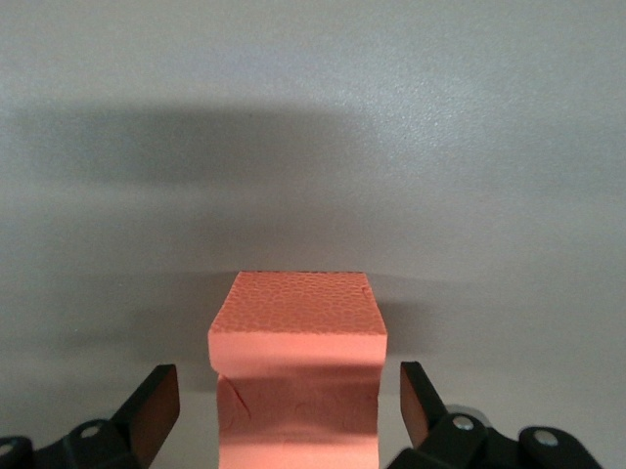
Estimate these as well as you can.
how far away is the surface at (x=35, y=163) from the camera in this shot
Reply in plain English.
Answer:
Around 6.4 inches.
Which one's further back, the surface at (x=261, y=408) or the surface at (x=145, y=260)? Reply in plain English.
Answer:
It's the surface at (x=145, y=260).
depth from camera for the surface at (x=103, y=404)
Reply in plain English.
Answer:
The surface at (x=103, y=404) sits about 7.6 inches away.
How far away from the viewer does the surface at (x=424, y=79) sit? Reply in plain English.
Answer:
I'd estimate 6.2 inches.
Is the surface at (x=371, y=431) more in the foreground than the surface at (x=574, y=188)? True or false?
Answer:
True
